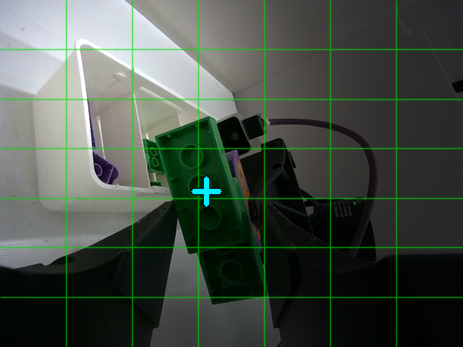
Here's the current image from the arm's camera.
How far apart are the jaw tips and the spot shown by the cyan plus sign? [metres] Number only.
0.013
